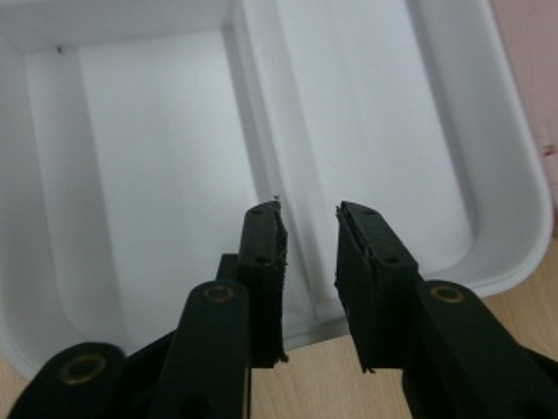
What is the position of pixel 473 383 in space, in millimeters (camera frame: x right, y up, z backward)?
(26, -23, -50)

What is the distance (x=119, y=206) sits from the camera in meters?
0.123

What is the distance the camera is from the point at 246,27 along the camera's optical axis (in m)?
0.127

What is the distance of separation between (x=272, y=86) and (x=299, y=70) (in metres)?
0.013

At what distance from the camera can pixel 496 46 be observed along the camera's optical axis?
118mm

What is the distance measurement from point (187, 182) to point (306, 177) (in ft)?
0.130

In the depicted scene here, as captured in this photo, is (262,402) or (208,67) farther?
(262,402)

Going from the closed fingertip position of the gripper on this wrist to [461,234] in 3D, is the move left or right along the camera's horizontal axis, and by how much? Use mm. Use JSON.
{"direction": "right", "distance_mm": 56}

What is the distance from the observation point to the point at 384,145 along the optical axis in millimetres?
134

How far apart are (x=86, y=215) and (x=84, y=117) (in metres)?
0.033

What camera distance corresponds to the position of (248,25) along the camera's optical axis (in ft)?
0.414

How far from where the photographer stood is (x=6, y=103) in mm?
112

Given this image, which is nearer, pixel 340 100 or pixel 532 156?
pixel 532 156

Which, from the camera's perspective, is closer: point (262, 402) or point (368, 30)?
point (368, 30)

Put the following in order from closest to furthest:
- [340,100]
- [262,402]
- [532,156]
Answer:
1. [532,156]
2. [340,100]
3. [262,402]

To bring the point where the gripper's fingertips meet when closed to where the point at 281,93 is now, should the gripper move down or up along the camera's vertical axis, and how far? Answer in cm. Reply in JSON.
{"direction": "up", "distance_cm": 4.6}

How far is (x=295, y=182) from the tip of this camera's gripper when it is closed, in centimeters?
2.0

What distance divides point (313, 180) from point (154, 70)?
6.7cm

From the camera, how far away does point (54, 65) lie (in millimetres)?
127

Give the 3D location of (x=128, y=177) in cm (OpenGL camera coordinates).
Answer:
(-5.0, 1.1, -12.5)

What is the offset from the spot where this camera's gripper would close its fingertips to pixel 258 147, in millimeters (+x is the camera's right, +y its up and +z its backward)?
(-15, 28, -19)

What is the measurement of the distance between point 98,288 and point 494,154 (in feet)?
0.441

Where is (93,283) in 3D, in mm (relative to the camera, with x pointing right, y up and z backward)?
(-60, -24, -121)

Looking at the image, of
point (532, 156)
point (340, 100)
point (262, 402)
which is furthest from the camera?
point (262, 402)

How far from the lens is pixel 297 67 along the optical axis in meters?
0.133

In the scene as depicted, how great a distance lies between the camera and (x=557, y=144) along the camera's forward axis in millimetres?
163
